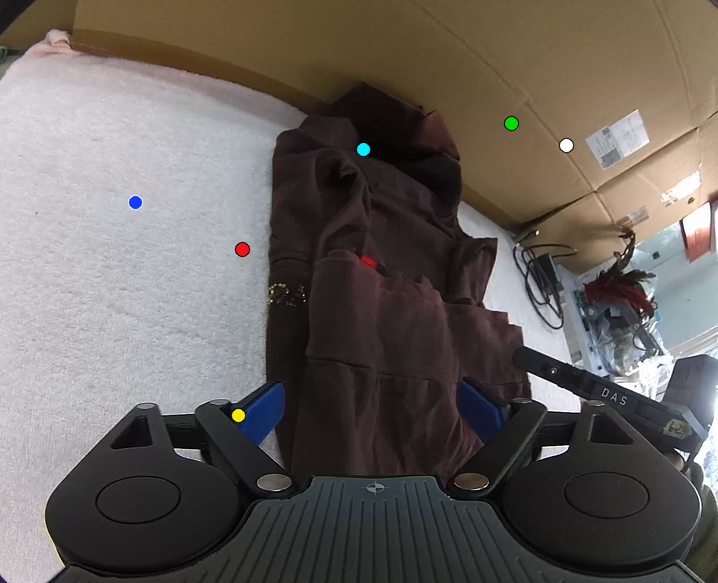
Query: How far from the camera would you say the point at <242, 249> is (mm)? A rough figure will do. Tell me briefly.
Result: Approximately 210 mm.
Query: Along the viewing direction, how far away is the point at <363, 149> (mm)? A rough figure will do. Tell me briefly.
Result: Roughly 316 mm from the viewpoint.
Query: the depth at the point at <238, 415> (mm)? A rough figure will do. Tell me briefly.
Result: The point at <238, 415> sits about 98 mm away.
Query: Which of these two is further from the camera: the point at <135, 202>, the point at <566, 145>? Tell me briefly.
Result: I'd go with the point at <566, 145>.
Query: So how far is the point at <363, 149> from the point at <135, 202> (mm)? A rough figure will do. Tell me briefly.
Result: I'd say 226 mm.
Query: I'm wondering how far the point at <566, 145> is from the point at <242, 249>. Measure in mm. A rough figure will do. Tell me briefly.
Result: Approximately 383 mm.
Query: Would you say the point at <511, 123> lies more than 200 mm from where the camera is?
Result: Yep
